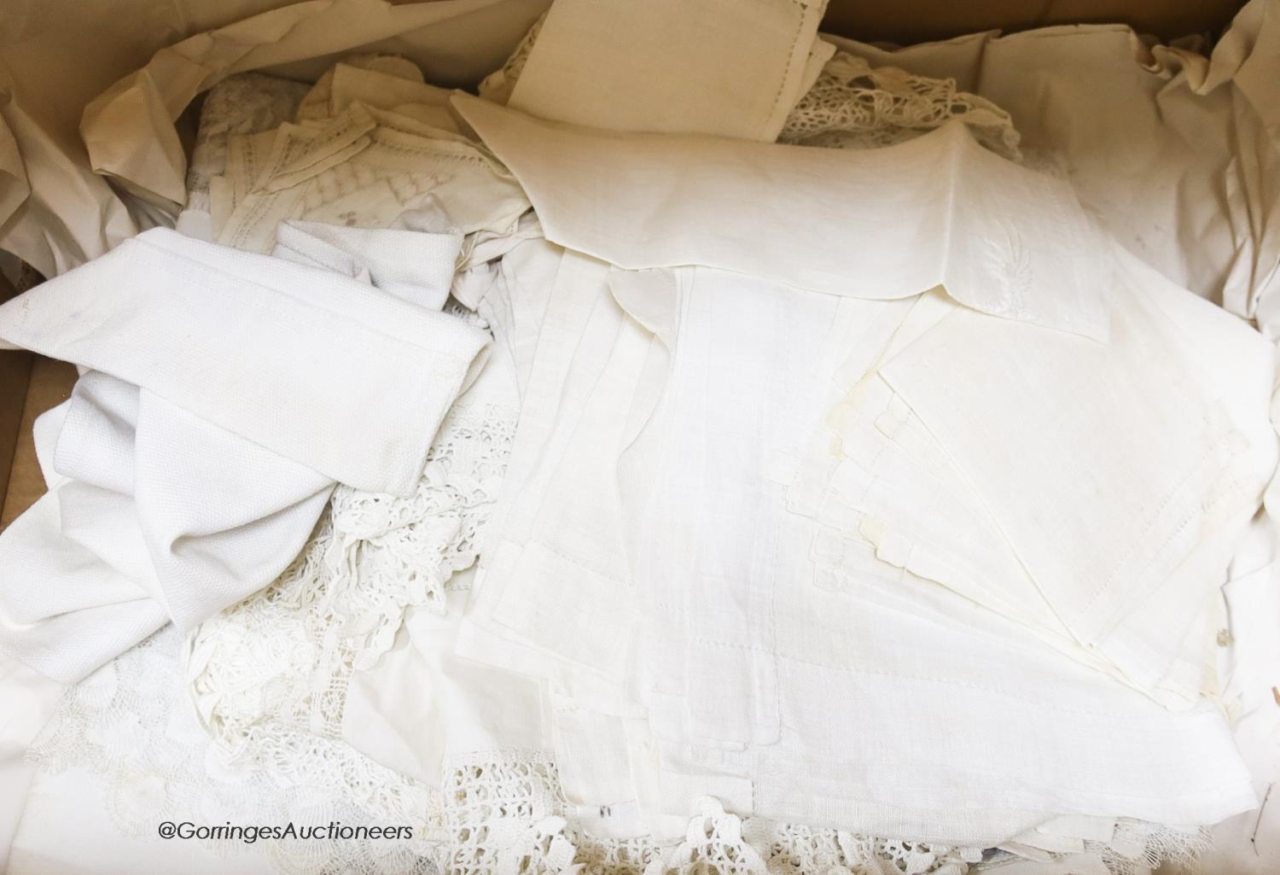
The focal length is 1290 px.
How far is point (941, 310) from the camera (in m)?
0.615
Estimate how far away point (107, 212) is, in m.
0.645
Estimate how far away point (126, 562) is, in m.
0.574
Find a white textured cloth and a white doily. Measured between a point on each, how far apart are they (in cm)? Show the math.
White textured cloth: at (832, 210), depth: about 63.9 cm
White doily: at (845, 104), depth: about 70.6 cm
Difference in the image plane: about 7.2 cm
Depth difference = 70.6 - 63.9 = 6.7 cm
Straight-line distance = sqrt(difference in the image plane^2 + depth difference^2) = sqrt(7.2^2 + 6.7^2) = 9.8 cm
